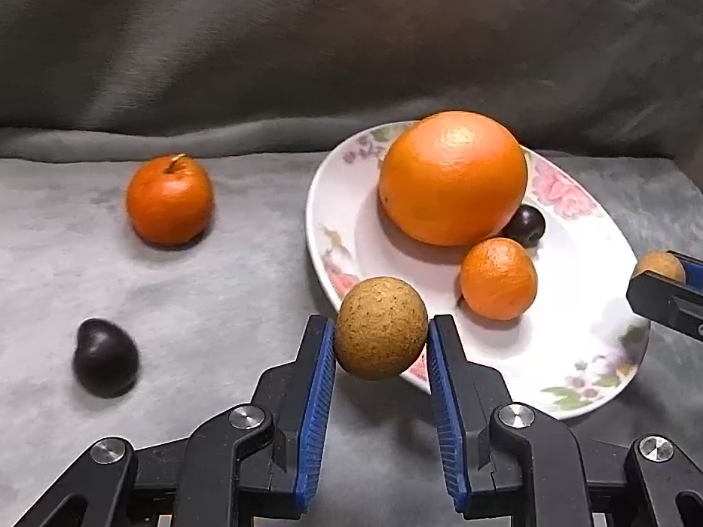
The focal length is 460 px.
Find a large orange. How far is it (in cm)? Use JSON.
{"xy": [455, 173], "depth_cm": 19.6}
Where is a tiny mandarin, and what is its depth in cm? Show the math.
Location: (496, 278)
Edge pixels: (463, 298), (533, 263)
Size in pixels = √((533 - 463)² + (298 - 263)²) = 78 px
True size ≈ 3.5 cm
Distance from the camera = focal length · true size / size in pixels = 460 · 3.5 / 78 = 20.6 cm
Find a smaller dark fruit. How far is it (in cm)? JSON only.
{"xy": [108, 356], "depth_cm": 13.4}
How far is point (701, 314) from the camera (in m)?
0.139
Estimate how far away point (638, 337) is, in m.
0.191
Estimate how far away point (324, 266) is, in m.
0.172
